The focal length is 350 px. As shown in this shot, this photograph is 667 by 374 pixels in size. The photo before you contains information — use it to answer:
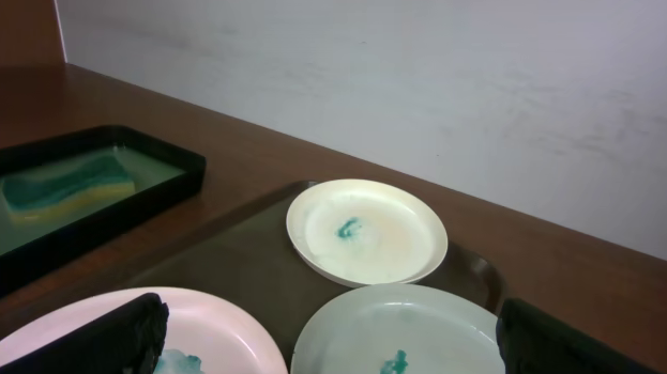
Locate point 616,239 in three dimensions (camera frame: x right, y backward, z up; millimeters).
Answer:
(446, -548, -84)

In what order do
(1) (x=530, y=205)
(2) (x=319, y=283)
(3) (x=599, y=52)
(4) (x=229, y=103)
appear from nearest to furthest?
1. (2) (x=319, y=283)
2. (3) (x=599, y=52)
3. (1) (x=530, y=205)
4. (4) (x=229, y=103)

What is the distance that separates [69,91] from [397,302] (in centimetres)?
78.3

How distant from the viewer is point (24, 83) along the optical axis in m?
0.70

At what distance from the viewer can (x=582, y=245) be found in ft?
1.72

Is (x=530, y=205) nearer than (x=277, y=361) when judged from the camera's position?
No

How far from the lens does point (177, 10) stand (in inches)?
27.92

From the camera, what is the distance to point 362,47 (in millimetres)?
593

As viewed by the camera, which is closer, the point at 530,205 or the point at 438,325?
the point at 438,325

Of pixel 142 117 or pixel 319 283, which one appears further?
pixel 142 117

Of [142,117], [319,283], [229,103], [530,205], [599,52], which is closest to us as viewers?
[319,283]

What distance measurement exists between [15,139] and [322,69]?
0.49 m

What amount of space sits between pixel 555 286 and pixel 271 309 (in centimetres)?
34.0

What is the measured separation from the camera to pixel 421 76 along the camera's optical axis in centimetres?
57.5

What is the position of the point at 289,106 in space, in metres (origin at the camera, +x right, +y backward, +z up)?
(-0.087, -0.690, 0.161)

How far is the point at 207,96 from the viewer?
76.0 cm

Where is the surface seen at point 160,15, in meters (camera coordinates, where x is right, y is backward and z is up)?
(-0.370, -0.730, 0.367)

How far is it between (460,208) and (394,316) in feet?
0.97

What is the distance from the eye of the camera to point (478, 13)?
0.51 metres

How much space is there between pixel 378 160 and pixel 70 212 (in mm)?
475

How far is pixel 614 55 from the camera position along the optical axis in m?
0.47

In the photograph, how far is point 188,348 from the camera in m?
0.26

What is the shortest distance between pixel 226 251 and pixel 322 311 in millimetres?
133
